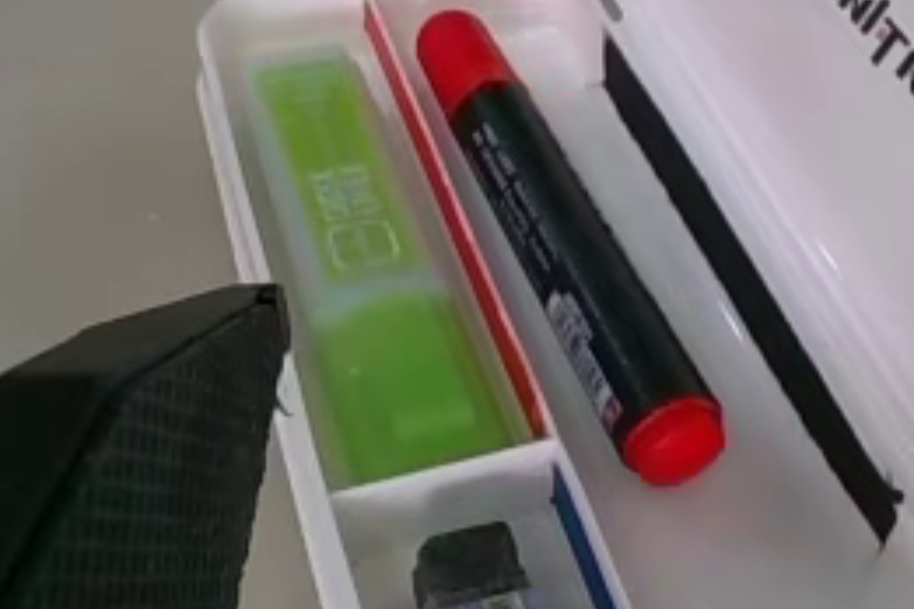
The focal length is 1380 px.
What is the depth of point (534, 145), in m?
0.267
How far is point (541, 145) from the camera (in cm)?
26.8
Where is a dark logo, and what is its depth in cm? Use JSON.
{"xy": [866, 5], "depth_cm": 24.6}
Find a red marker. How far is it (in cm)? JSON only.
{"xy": [649, 397], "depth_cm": 22.3}
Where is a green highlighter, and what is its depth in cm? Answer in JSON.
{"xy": [400, 390], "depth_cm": 22.5}
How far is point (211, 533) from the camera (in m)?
0.085
